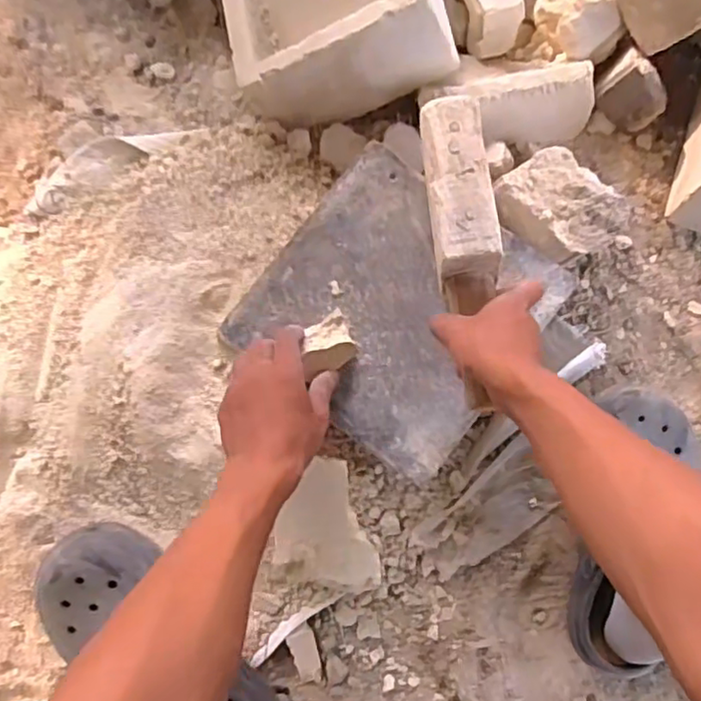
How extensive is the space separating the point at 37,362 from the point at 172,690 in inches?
16.63

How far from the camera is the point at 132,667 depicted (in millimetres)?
279

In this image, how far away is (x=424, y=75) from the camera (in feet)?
2.148

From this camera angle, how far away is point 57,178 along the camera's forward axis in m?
0.712

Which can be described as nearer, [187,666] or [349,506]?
[187,666]

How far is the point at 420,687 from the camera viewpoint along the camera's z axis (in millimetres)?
597

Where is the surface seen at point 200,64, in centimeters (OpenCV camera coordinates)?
(-15.2, -29.9, 75.1)

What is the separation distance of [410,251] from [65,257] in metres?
0.338

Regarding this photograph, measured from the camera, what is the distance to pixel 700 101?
68.2 cm

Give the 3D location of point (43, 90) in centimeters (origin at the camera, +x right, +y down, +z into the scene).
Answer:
(-31.3, -26.4, 75.4)

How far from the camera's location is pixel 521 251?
0.603 metres

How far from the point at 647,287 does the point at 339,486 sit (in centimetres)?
38.8

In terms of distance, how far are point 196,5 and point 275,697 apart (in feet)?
2.392

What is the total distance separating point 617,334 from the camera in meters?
0.656

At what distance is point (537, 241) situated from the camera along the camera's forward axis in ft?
2.007

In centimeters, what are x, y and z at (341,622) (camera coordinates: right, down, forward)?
(-0.7, 27.0, 61.1)

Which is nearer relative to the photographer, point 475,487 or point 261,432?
point 261,432

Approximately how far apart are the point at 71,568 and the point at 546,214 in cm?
51.1

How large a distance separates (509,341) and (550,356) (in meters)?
0.183

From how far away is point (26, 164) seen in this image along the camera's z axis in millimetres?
748

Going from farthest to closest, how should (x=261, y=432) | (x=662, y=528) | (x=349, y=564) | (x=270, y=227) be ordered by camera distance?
1. (x=270, y=227)
2. (x=349, y=564)
3. (x=261, y=432)
4. (x=662, y=528)

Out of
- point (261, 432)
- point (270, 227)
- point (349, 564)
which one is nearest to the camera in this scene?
point (261, 432)
